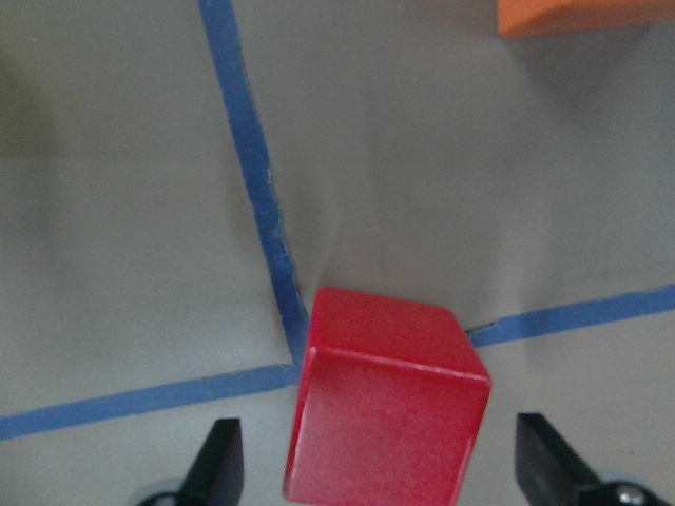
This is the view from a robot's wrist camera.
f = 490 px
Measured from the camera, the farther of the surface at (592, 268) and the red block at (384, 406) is the surface at (592, 268).
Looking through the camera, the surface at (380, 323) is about 0.150 meters away.
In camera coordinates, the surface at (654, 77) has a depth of 0.153 meters.
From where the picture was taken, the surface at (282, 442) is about 0.190 meters away.
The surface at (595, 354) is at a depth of 0.178 meters.
